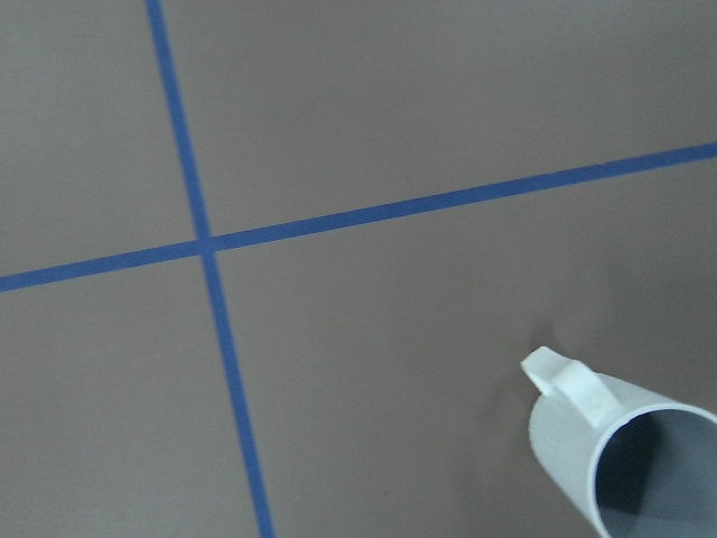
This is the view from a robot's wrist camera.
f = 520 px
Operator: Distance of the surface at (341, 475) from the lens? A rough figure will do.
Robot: 360 millimeters
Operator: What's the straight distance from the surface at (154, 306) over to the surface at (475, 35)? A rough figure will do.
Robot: 292 millimeters
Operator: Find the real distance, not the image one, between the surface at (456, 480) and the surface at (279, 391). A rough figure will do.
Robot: 136 millimeters
